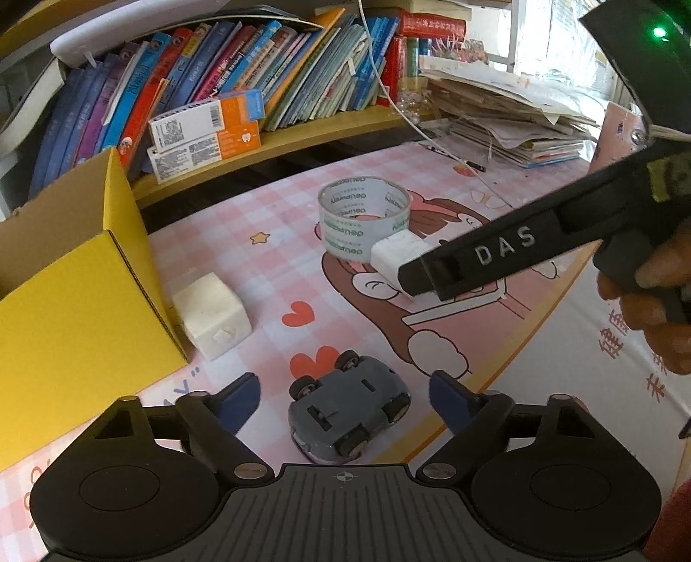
Question: Can you tell how far the yellow cardboard box at (77, 311) is from the camera?
A) 0.025 m
B) 0.075 m
C) 0.044 m
D) 0.131 m
Answer: D

Question: Can you tell how far the white cube at (212, 315) is from the camera?
A) 0.058 m
B) 0.204 m
C) 0.109 m
Answer: B

Question: Can you tell how far pixel (381, 137) is from the camera?
A) 1.094 m
B) 2.115 m
C) 4.090 m
D) 0.566 m
Answer: D

Question: Can you tell how far pixel (160, 163) is from the camera?
A) 1.167 m
B) 0.316 m
C) 0.607 m
Answer: B

Question: Can you tell how far the grey toy car at (350, 410) is from the camera?
A) 0.495 m
B) 0.142 m
C) 0.265 m
D) 0.076 m
Answer: B

Question: Can you tell how far pixel (204, 176) is from the camera?
A) 0.355 m
B) 0.195 m
C) 1.180 m
D) 0.648 m
Answer: A

Question: In terms of depth, which comes first from the camera: pixel (605, 395) or pixel (509, 197)?
A) pixel (605, 395)
B) pixel (509, 197)
Answer: A

Question: What's the depth of pixel (316, 316) in this frame?
A) 2.486 m
B) 0.523 m
C) 0.240 m
D) 1.141 m
Answer: C

